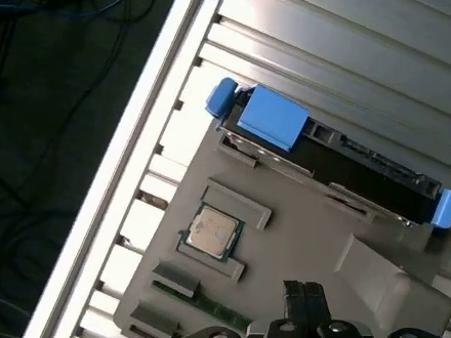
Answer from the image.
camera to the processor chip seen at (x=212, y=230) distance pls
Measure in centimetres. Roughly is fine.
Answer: roughly 31 cm
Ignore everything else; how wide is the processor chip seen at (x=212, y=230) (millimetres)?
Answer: roughly 35 mm
